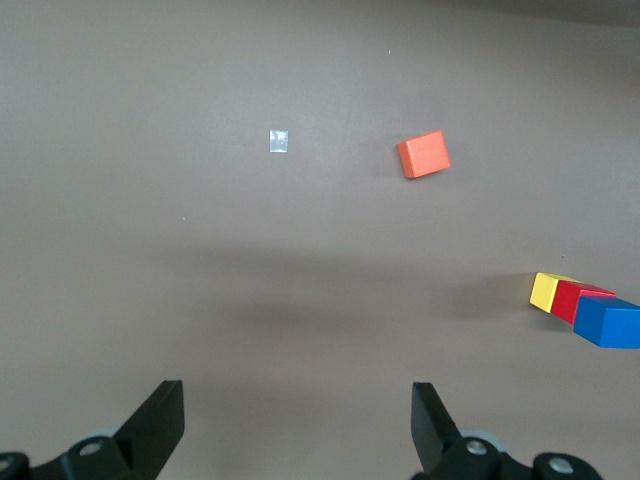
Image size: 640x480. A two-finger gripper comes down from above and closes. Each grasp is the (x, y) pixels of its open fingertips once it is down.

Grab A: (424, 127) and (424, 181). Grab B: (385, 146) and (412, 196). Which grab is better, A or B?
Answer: A

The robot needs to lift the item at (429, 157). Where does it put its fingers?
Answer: [[407, 130], [436, 179]]

